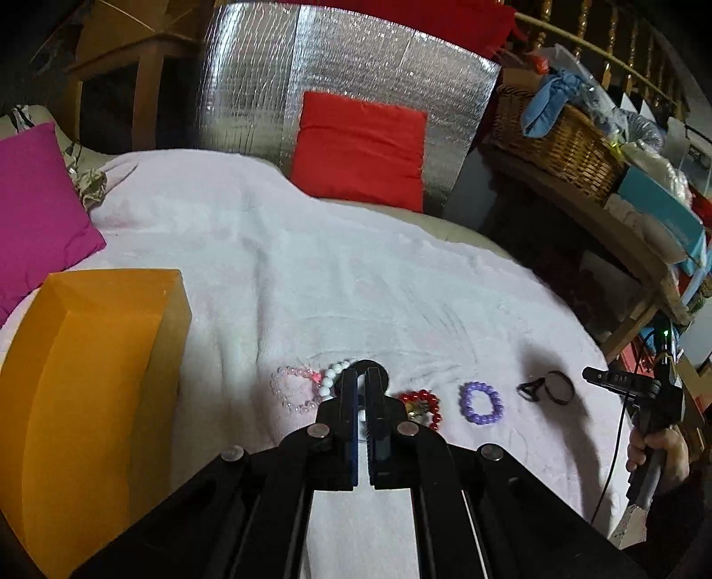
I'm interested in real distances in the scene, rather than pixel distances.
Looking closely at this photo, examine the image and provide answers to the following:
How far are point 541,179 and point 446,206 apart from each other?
0.47 meters

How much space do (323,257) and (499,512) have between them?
0.38 metres

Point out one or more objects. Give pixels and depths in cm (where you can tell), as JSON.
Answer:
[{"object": "red bead bracelet", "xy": [421, 403]}, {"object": "purple bead bracelet", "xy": [482, 402]}, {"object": "white bead bracelet", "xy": [332, 379]}, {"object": "magenta cushion", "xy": [36, 214]}, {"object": "red cushion", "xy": [361, 152], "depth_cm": 68.8}, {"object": "clear pink bead bracelet", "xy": [292, 390]}]

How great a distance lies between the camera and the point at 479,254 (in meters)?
0.54

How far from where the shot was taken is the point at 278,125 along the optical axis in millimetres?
746

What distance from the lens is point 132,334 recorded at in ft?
0.68

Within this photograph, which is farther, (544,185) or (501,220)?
(501,220)

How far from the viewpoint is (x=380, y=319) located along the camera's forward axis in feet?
1.05

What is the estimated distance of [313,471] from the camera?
0.07 meters

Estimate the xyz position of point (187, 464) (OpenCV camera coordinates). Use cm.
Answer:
(-13.0, 12.1, 15.5)

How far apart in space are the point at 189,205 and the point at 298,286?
0.29 m

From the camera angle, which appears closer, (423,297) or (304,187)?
(423,297)

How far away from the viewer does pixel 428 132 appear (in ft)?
2.61

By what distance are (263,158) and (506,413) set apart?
984mm

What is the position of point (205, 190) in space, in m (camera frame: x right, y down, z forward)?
(-0.281, -0.217, 0.423)

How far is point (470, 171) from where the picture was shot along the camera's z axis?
0.91 m

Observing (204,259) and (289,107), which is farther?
(289,107)

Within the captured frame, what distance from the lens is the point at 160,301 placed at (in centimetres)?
22.3
